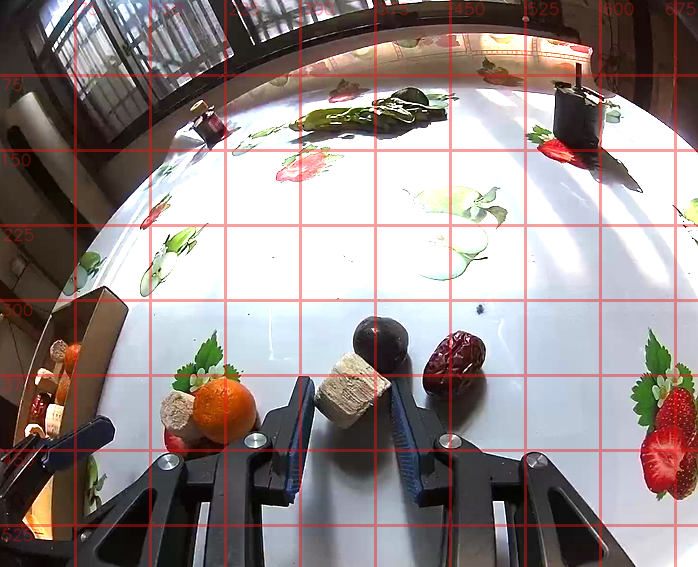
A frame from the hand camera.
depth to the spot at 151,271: 0.263 metres
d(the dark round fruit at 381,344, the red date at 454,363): 0.031 metres
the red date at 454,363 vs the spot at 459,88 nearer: The red date at 454,363
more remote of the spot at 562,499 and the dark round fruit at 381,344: The dark round fruit at 381,344
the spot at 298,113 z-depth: 0.438 metres
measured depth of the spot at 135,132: 1.210 metres
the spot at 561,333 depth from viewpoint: 0.115 metres
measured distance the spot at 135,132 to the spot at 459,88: 1.761 metres
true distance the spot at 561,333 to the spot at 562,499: 0.093 metres
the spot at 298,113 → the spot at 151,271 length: 0.350 metres
